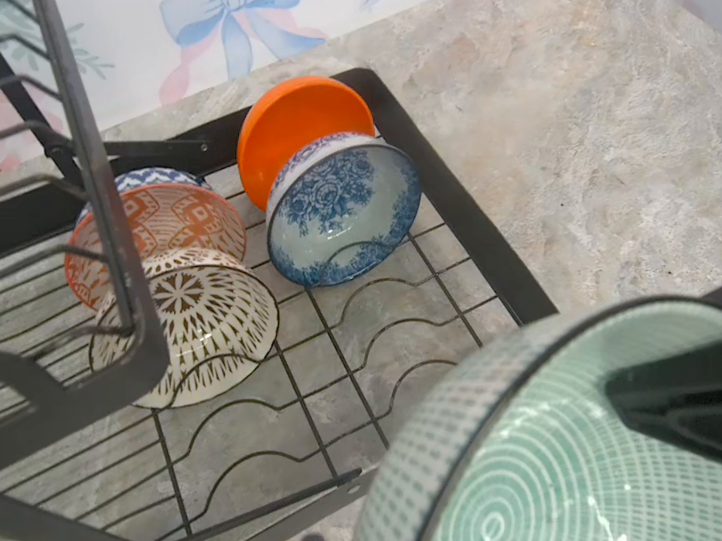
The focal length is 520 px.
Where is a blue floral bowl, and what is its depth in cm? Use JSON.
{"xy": [345, 191], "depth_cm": 41.0}
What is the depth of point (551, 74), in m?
0.54
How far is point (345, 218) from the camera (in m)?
0.42
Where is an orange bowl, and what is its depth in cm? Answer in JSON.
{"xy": [309, 107], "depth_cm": 39.3}
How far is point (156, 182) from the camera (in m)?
0.32
